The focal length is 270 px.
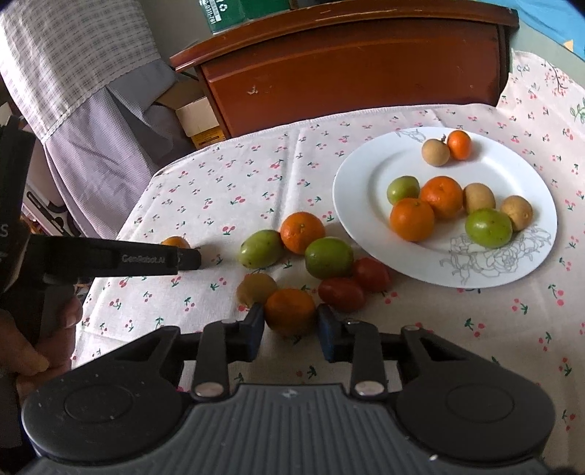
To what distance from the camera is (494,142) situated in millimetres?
209

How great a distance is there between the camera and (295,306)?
136 millimetres

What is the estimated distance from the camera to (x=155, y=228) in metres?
0.299

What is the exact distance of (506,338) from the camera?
0.115 meters

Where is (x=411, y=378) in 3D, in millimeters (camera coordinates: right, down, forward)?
(35, 38, 65)

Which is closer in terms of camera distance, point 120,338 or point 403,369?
point 403,369

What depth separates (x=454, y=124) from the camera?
27.1 cm

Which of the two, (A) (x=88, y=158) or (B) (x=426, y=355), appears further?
(A) (x=88, y=158)

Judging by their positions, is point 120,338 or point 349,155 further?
point 349,155

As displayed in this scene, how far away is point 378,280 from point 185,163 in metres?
0.354

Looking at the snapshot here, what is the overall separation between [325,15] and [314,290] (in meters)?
0.305

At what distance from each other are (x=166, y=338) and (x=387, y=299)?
133 millimetres

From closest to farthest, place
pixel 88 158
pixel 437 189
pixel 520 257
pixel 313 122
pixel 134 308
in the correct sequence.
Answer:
pixel 520 257, pixel 437 189, pixel 134 308, pixel 313 122, pixel 88 158

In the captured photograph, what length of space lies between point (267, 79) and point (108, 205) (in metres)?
0.462

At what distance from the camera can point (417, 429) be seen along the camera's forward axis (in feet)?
0.134

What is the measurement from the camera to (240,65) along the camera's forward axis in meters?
0.305

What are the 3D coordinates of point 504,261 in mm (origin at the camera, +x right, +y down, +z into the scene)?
(142, 10, 138)

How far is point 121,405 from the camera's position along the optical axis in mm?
44

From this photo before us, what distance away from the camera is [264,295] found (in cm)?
17.2

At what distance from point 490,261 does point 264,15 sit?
34.7 centimetres

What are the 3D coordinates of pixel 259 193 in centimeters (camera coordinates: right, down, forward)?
(-3.1, -5.4, 28.1)

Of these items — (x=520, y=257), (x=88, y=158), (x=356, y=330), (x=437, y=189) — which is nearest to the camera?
(x=356, y=330)

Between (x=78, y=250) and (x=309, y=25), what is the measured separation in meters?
0.325
